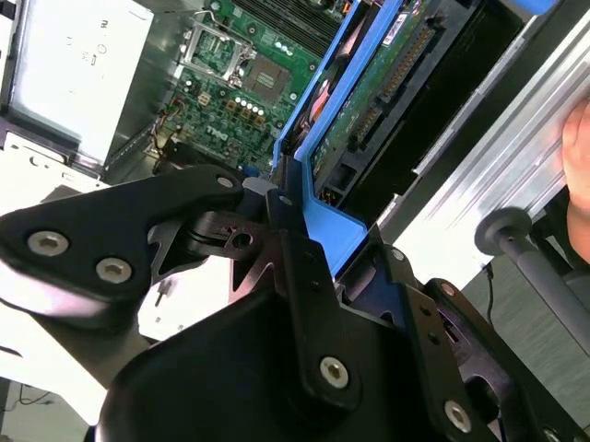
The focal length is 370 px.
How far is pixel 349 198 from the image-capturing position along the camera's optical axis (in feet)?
0.453

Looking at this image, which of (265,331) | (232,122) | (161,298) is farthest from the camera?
(161,298)

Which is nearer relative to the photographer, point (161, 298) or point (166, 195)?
point (166, 195)

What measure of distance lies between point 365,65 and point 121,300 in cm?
12.3

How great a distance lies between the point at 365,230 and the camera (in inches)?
5.18

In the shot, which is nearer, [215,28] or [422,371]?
[422,371]

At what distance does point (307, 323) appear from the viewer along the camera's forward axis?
0.072m

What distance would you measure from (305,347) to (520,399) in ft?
0.192

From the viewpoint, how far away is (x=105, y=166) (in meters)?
0.313

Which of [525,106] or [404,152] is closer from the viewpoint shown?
[404,152]

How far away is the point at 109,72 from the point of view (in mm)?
271

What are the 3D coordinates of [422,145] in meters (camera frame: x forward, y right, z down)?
(0.128, 0.045, -0.026)

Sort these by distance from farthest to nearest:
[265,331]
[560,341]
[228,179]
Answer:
[560,341]
[228,179]
[265,331]

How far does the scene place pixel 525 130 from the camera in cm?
46.5

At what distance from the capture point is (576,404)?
2207mm

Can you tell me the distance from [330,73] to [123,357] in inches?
7.16

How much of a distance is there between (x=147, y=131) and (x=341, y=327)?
1.312 ft

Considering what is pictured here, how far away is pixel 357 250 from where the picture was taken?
0.443ft

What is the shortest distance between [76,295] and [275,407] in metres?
0.039

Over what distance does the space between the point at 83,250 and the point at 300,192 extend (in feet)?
0.265

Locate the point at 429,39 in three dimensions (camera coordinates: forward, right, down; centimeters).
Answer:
(11.4, 4.3, -5.7)

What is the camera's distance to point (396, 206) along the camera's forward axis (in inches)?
12.62

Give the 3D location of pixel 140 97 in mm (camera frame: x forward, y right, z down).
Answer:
(320, -135, -108)
